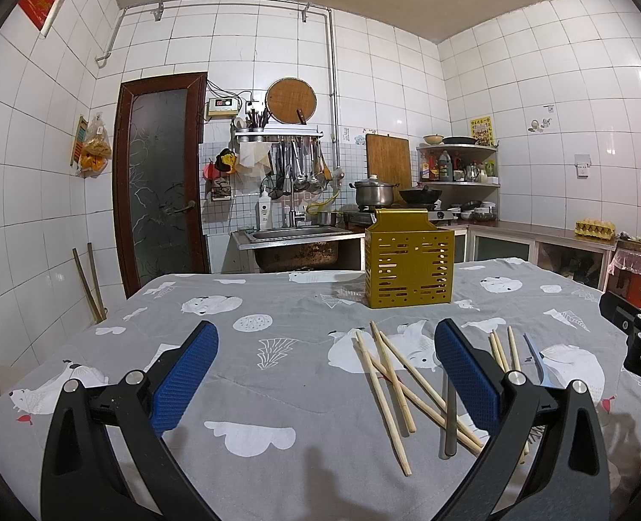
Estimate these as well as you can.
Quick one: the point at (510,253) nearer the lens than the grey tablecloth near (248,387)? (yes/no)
no

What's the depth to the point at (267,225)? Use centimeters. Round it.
167 centimeters

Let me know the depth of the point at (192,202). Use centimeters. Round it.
152 centimeters

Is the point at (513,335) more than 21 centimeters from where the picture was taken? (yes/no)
yes

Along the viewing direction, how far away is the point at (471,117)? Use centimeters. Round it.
194 centimeters

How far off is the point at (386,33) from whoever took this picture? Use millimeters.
1751 millimeters

